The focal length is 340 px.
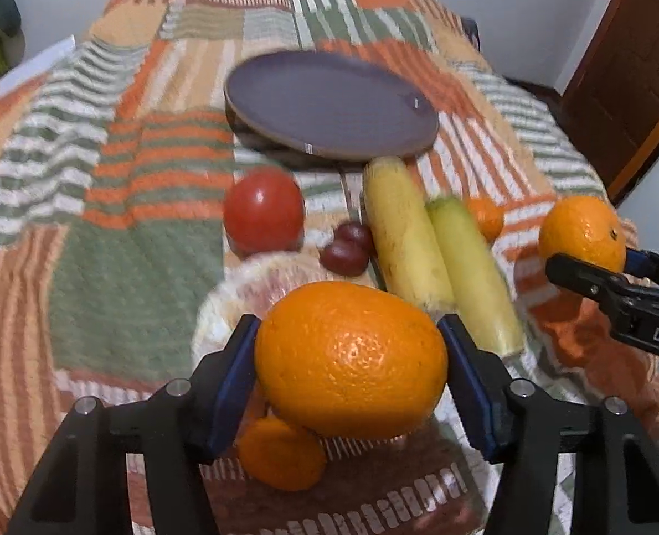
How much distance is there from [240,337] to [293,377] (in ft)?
0.075

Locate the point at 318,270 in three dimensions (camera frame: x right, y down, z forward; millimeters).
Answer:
(-6, 2, 186)

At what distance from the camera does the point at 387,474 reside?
0.130 metres

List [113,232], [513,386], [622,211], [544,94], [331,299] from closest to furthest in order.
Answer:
[513,386] → [331,299] → [113,232] → [622,211] → [544,94]

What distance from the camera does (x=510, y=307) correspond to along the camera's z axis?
0.550 feet

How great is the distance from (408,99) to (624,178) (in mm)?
1193

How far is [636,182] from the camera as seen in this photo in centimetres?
87.9

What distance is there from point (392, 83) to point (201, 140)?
0.202 metres

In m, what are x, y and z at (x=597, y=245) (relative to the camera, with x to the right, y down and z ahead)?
(0.153, -0.008, 0.151)

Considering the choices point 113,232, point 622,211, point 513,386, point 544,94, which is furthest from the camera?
point 544,94

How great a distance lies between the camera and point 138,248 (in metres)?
0.181

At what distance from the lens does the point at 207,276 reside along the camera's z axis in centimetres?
18.0

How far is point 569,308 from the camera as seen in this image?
8.22 inches

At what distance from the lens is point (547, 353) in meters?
0.185

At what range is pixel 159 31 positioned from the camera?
33.4 centimetres

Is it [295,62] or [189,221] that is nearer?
[189,221]

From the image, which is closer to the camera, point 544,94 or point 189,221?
point 189,221

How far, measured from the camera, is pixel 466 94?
1.113 feet

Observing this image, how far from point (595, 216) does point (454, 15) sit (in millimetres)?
588

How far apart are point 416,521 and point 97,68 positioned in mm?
460

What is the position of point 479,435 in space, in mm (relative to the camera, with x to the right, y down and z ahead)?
(34, 40, 67)

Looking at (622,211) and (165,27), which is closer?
(165,27)

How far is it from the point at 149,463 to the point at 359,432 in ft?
0.185
